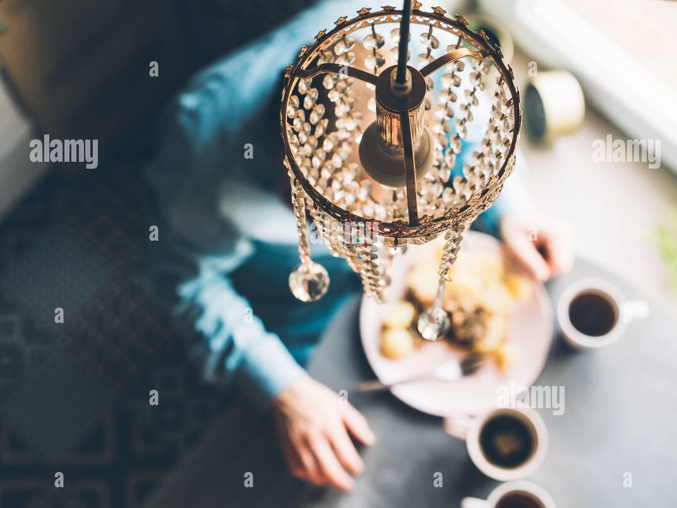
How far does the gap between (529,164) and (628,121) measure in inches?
11.4

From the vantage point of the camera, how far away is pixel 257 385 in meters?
1.30

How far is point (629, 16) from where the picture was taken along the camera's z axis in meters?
1.67

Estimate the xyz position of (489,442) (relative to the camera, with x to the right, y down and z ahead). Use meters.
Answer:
(0.27, 0.33, 1.14)

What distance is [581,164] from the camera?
6.23ft

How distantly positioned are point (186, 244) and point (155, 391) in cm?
84

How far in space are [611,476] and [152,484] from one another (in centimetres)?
135

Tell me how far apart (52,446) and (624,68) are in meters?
2.00

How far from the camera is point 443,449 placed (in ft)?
3.91

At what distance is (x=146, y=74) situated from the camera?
2.16m

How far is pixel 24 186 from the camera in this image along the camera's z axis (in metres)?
2.24

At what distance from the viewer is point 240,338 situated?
54.1 inches

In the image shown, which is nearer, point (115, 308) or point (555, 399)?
point (555, 399)

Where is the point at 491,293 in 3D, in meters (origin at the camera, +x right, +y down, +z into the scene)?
(0.29, 0.08, 1.23)

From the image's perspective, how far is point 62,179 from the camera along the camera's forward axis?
228cm

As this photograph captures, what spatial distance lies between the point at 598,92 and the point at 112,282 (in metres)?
1.63

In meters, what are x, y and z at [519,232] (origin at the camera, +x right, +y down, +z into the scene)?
(0.38, -0.05, 1.35)

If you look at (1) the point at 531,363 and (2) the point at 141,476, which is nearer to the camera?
(1) the point at 531,363

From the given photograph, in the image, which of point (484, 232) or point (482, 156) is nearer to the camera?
point (482, 156)

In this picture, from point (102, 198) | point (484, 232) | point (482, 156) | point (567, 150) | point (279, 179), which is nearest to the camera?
point (482, 156)

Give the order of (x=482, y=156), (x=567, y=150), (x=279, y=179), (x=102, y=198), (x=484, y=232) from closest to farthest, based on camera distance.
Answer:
(x=482, y=156)
(x=279, y=179)
(x=484, y=232)
(x=567, y=150)
(x=102, y=198)

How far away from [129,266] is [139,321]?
7.8 inches

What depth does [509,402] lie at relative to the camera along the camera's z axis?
1.19 metres
